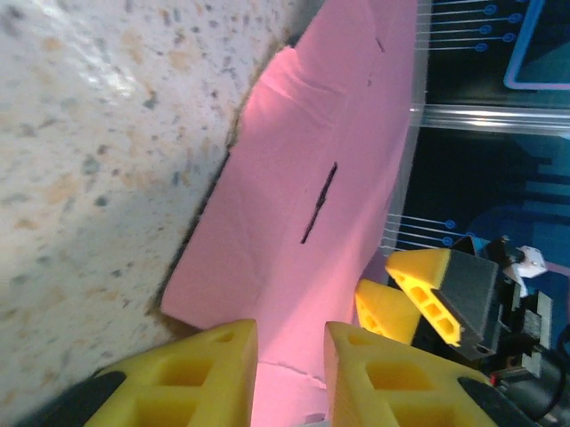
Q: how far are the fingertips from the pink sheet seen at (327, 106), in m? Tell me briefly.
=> Something like 0.10 m.
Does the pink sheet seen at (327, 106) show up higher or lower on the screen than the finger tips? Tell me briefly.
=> In the photo, the pink sheet seen at (327, 106) appears higher than the finger tips.
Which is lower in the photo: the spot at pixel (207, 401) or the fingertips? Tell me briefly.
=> The spot at pixel (207, 401) is lower in the photo.
